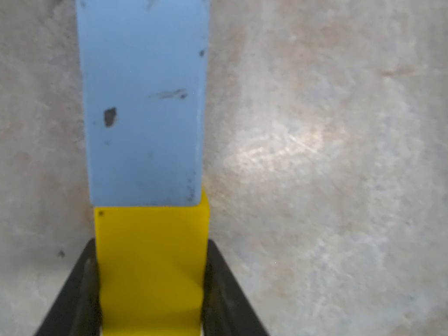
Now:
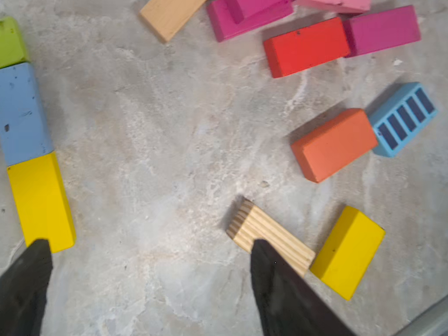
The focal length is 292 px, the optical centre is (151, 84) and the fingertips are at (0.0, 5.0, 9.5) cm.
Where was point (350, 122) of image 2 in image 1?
out of view
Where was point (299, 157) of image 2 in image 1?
out of view
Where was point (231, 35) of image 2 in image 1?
out of view
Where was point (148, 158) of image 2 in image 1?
[386, 236]
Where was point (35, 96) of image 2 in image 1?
[206, 49]
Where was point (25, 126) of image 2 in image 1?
[160, 121]
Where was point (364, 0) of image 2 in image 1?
out of view
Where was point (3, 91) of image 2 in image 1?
[123, 5]
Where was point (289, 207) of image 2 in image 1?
out of view
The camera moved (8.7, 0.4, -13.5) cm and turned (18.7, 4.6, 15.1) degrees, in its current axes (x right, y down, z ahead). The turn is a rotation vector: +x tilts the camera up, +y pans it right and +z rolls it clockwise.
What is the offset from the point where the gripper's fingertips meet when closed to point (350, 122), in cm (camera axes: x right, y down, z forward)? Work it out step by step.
In image 1: out of view, so can't triangulate
Estimated depth ~ 22.7 cm
Right of the camera ~ 15.5 cm
Down from the camera ~ 2.8 cm
Offset = (right, down, depth) - fingertips = (15.5, 2.8, 22.7) - (0.0, 5.0, 9.5) = (15.5, -2.2, 13.2) cm
Between the fingers? no
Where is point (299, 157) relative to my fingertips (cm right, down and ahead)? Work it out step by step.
In image 1: out of view, so can't triangulate
Estimated depth ~ 22.8 cm
Right of the camera ~ 11.6 cm
Down from the camera ~ 5.3 cm
Offset = (right, down, depth) - fingertips = (11.6, 5.3, 22.8) - (0.0, 5.0, 9.5) = (11.6, 0.3, 13.3) cm
Between the fingers? no
